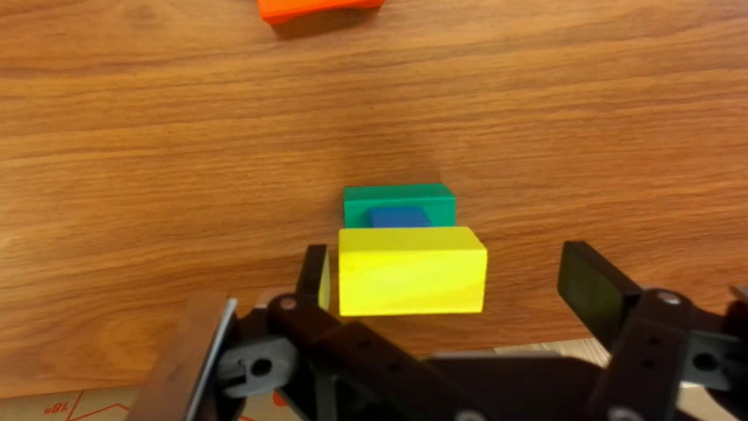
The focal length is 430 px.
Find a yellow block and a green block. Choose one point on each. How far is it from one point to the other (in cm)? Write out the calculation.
Yellow block: at (411, 268), depth ≈ 17.4 cm
Green block: at (429, 196), depth ≈ 22.7 cm
Offset in the image plane ≈ 3.4 cm
Depth offset = 22.7 - 17.4 = 5.3 cm
Straight-line distance = sqrt(offset in the image plane^2 + depth offset^2) = sqrt(3.4^2 + 5.3^2) = 6.3 cm
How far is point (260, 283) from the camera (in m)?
0.27
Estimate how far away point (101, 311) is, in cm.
26.7
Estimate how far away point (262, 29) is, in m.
0.23
